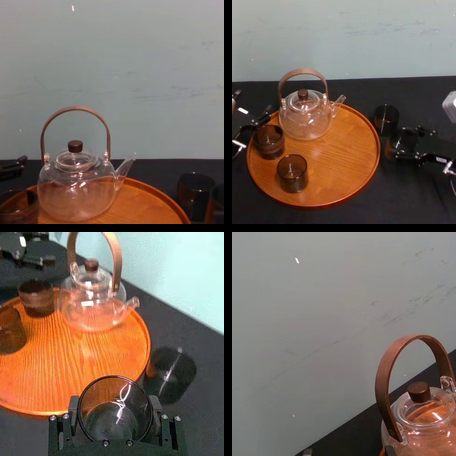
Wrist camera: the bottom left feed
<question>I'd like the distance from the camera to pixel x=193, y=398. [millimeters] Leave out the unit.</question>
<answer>290</answer>
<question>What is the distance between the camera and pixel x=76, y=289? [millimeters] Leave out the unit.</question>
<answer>344</answer>
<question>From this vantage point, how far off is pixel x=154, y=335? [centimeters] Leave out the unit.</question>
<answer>39.6</answer>
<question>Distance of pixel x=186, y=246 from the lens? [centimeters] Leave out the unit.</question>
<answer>40.9</answer>
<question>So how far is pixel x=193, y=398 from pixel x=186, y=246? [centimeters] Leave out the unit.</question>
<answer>32.7</answer>
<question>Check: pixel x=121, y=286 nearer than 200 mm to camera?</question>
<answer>No.</answer>
